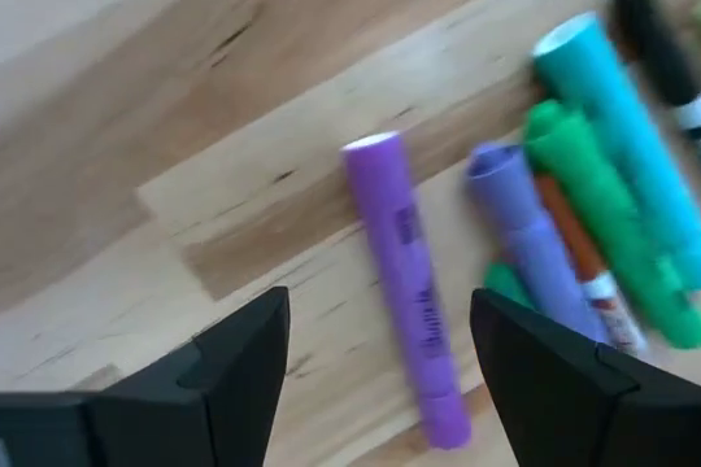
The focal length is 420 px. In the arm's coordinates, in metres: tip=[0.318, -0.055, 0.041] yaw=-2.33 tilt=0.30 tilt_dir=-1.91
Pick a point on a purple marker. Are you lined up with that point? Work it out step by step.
Purple marker: pixel (374, 155)
Spot straight below the gripper: (344, 263)
Gap right in the image ≈ 0.005 m
Gap up in the image ≈ 0.039 m
Image right, in the arm's axes = (cos(yaw), sin(yaw)) = (cos(-2.33), sin(-2.33)) = (-0.688, -0.725)
Image up, in the arm's axes = (-sin(yaw), cos(yaw)) = (0.725, -0.688)
Move = gap right · image right + gap up · image up = 0.005 · (-0.688, -0.725) + 0.039 · (0.725, -0.688) = (0.025, -0.030) m
Target = tip + move = (0.318, -0.055) + (0.025, -0.030) = (0.343, -0.085) m
Length of the move = √(0.025² + (-0.030)²) = 0.039 m
Lined up (within 0.02 m)? 0.039 ≥ 0.02, so no
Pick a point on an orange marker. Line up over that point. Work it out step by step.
Orange marker: pixel (596, 278)
Spot straight below the gripper: (344, 263)
Gap right in the image ≈ 0.097 m
Gap up in the image ≈ -0.010 m
Image right, in the arm's axes = (cos(yaw), sin(yaw)) = (cos(-2.33), sin(-2.33)) = (-0.688, -0.725)
Image up, in the arm's axes = (-sin(yaw), cos(yaw)) = (0.725, -0.688)
Move = gap right · image right + gap up · image up = 0.097 · (-0.688, -0.725) + (-0.010) · (0.725, -0.688) = (-0.074, -0.063) m
Target = tip + move = (0.318, -0.055) + (-0.074, -0.063) = (0.244, -0.118) m
Length of the move = √((-0.074)² + (-0.063)²) = 0.097 m
Already lined up (within 0.02 m)? 0.097 ≥ 0.02, so no
